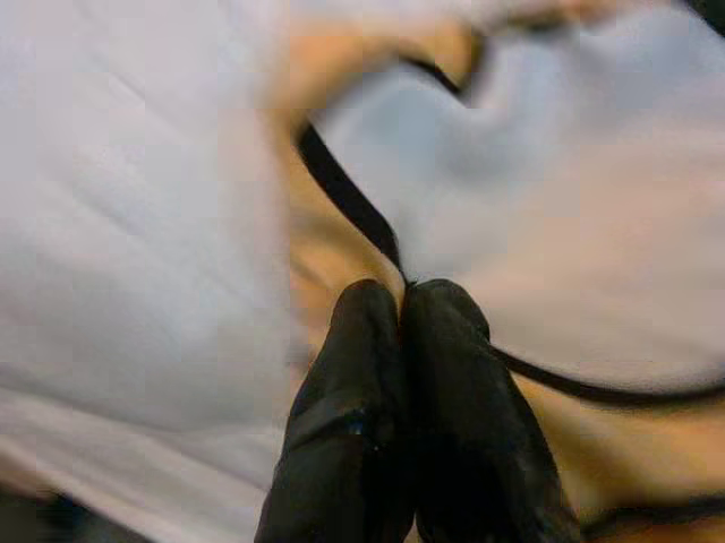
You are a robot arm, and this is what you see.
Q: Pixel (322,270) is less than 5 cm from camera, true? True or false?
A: false
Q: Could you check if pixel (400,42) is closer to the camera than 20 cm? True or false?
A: true
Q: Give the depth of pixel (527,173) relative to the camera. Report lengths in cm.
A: about 10.5 cm
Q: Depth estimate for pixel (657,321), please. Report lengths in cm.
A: about 9.5 cm
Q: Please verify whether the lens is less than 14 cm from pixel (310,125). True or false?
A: true
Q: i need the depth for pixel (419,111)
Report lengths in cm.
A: about 10.2 cm
